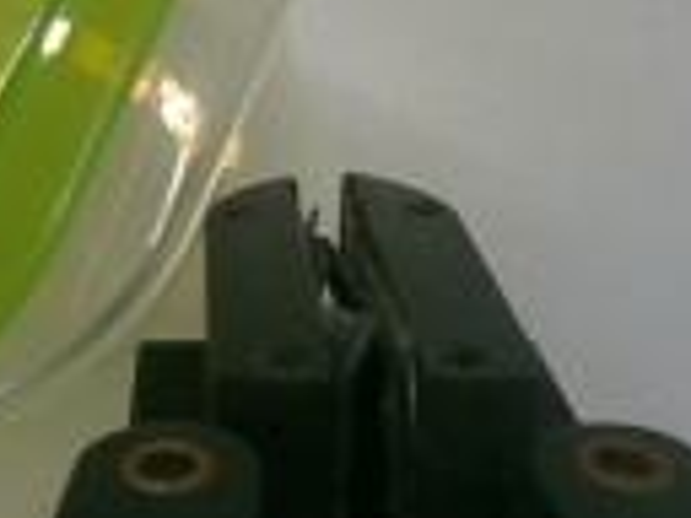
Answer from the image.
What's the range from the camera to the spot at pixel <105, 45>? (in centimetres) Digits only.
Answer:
13.7
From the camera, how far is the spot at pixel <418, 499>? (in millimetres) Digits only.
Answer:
77
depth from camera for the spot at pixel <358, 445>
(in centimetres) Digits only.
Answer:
8.5
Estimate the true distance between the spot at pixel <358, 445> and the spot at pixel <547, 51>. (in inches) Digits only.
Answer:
2.6
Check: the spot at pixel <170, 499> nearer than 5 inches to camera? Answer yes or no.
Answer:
Yes.
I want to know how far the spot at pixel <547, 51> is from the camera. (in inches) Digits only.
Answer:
5.3
